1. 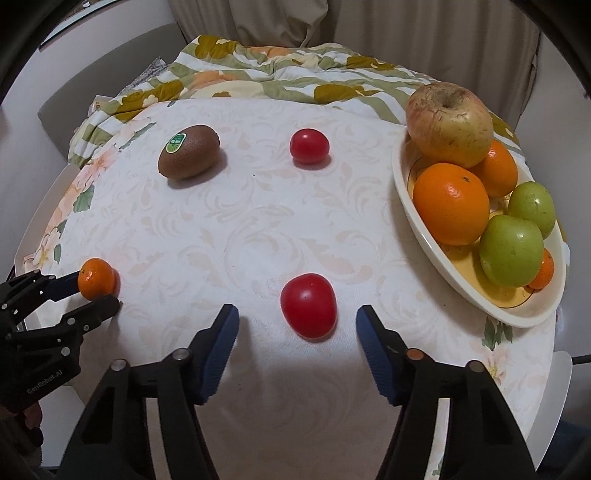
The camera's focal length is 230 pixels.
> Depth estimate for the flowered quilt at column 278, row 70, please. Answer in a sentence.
In this image, the depth of the flowered quilt at column 278, row 70 is roughly 67 centimetres.
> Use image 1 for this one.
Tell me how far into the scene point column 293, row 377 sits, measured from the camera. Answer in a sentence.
The distance between the camera and point column 293, row 377 comes out to 11 centimetres.
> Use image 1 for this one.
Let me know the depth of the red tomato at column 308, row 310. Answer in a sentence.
The red tomato at column 308, row 310 appears at a camera distance of 11 centimetres.
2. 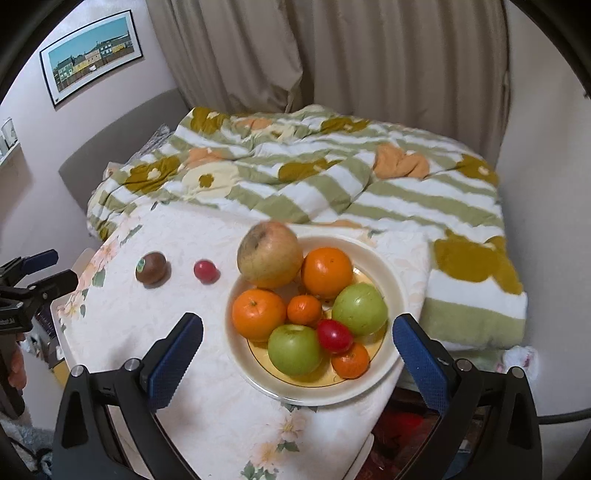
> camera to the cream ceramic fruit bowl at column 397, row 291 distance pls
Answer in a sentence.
The range from the camera to the cream ceramic fruit bowl at column 397, row 291 is 22 centimetres.
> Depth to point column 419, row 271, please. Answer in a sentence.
Point column 419, row 271 sits 25 centimetres from the camera.
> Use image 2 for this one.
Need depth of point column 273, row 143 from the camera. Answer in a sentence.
Judging by eye, point column 273, row 143 is 86 centimetres from the camera.
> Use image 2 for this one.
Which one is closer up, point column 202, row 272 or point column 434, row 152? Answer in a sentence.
For point column 202, row 272 versus point column 434, row 152, closer to the camera is point column 202, row 272.
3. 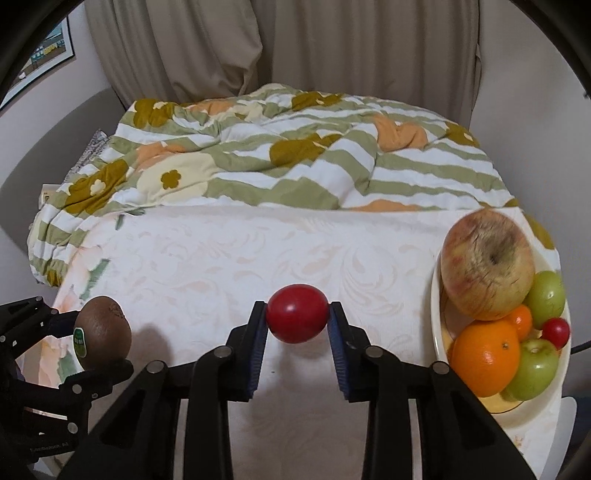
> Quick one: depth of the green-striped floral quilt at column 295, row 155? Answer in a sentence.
The distance from the camera to the green-striped floral quilt at column 295, row 155 is 56 centimetres.
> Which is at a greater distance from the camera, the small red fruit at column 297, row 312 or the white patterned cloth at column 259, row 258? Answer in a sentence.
Of the small red fruit at column 297, row 312 and the white patterned cloth at column 259, row 258, the one with the larger depth is the white patterned cloth.
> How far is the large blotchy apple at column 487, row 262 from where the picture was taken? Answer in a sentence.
The large blotchy apple at column 487, row 262 is at a depth of 9 centimetres.
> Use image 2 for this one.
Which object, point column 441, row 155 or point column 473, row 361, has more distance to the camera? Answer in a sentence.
Of the pair point column 441, row 155 and point column 473, row 361, the one farther out is point column 441, row 155.
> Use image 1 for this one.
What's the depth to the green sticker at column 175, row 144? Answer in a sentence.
Judging by eye, the green sticker at column 175, row 144 is 16 centimetres from the camera.
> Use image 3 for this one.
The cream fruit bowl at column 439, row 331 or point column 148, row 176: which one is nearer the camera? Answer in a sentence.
Looking at the cream fruit bowl at column 439, row 331 and point column 148, row 176, what sits nearer the lens is the cream fruit bowl at column 439, row 331.
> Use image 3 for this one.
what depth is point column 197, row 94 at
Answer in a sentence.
The distance from the camera to point column 197, row 94 is 95 centimetres.
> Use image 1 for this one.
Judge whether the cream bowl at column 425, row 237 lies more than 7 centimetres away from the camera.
Yes.
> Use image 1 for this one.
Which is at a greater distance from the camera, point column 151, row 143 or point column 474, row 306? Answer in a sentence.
Comparing how far point column 151, row 143 and point column 474, row 306 are from the camera, the farther is point column 151, row 143.
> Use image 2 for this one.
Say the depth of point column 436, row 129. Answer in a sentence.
The distance between the camera and point column 436, row 129 comes out to 95 centimetres.
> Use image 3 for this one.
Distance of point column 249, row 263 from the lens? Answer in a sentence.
Point column 249, row 263 sits 20 centimetres from the camera.
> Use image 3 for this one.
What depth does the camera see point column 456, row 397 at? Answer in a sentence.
Relative to the camera, point column 456, row 397 sits at a depth of 5 centimetres.
